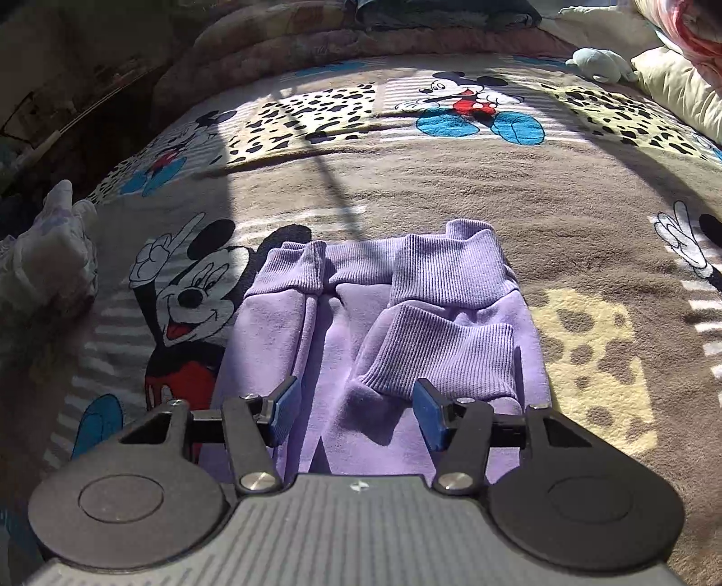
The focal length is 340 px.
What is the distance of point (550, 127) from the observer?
372 millimetres

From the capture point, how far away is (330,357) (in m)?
0.212

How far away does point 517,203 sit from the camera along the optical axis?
11.10 inches

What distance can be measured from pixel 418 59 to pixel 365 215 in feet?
2.246

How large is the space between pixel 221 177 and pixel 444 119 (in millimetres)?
332

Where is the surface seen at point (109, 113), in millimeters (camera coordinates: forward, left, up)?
(958, 1027, 805)

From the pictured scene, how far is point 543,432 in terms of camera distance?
7.0 centimetres

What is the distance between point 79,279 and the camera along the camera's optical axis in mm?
317

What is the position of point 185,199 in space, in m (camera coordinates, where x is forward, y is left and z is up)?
(0.426, 0.244, 0.153)

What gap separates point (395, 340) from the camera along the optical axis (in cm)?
18.2

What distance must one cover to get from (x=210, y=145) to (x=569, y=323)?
63.5 centimetres

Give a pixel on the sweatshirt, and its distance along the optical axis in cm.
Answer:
[325,334], 22.5 cm

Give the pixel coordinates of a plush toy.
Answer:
(596, 63)

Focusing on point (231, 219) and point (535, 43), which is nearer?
point (231, 219)

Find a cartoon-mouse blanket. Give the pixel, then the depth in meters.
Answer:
(451, 189), 0.308 meters

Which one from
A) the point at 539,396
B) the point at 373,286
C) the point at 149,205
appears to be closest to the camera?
the point at 539,396

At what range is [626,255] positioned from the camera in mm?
223

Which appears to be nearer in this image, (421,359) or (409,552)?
(409,552)

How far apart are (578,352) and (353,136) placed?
15.23 inches

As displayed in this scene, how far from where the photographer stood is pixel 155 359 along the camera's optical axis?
253 millimetres
